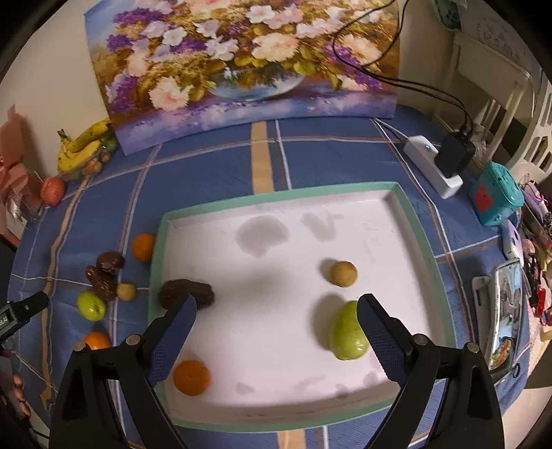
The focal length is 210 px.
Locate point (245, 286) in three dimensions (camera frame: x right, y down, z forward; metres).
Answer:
(-0.030, 0.051, 0.209)

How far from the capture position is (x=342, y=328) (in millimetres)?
153

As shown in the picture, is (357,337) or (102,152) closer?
(357,337)

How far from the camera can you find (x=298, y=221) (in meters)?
0.24

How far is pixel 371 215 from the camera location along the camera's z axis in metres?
0.24

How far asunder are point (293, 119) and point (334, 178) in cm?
16.8

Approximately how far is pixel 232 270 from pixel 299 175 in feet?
0.49

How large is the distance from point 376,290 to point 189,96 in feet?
1.36

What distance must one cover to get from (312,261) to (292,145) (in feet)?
0.61

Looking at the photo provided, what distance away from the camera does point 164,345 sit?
0.227 feet

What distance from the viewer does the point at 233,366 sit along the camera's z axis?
17.1 centimetres

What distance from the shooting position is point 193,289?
18.5cm

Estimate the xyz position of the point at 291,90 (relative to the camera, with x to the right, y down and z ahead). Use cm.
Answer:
(2.9, -25.9, 31.0)

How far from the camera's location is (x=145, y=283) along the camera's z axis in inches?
8.59

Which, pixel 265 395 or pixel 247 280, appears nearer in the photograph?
pixel 265 395

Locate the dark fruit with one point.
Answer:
(193, 292)

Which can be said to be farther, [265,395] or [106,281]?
[106,281]

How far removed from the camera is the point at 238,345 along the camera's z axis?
0.593 feet

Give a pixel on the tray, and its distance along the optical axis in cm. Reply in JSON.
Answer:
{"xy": [424, 241], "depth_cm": 19.0}
